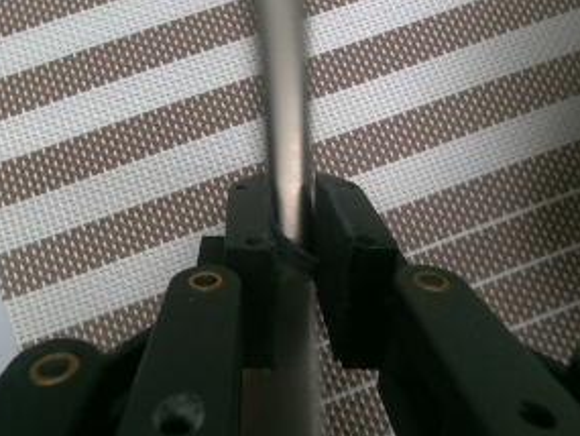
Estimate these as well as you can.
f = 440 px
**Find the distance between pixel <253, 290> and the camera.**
About 76 millimetres from the camera.

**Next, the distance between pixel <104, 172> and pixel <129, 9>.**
It's about 46 millimetres.

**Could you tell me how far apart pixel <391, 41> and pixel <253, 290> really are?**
I'd say 83 millimetres.

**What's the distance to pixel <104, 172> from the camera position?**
The camera is 110 millimetres from pixel <104, 172>.

